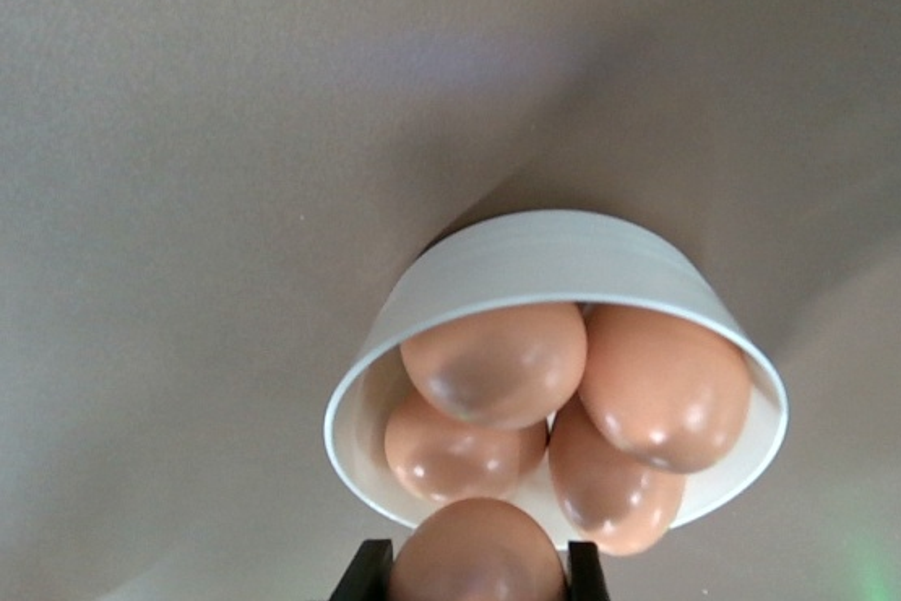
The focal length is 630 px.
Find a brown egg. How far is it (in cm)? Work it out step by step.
Pixel: (499, 367)
Edge pixels: (415, 385), (584, 354)
Size in the image = sqrt((584 - 415)**2 + (385 - 354)**2) = 172 px
Real size ~ 3.9 cm
Depth = focal length * real size / size in the image = 630 * 3.9 / 172 = 14.3 cm
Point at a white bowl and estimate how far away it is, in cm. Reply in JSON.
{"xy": [531, 255], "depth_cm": 13.6}
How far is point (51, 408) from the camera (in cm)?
22.4
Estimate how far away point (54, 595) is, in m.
0.362
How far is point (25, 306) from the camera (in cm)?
18.5
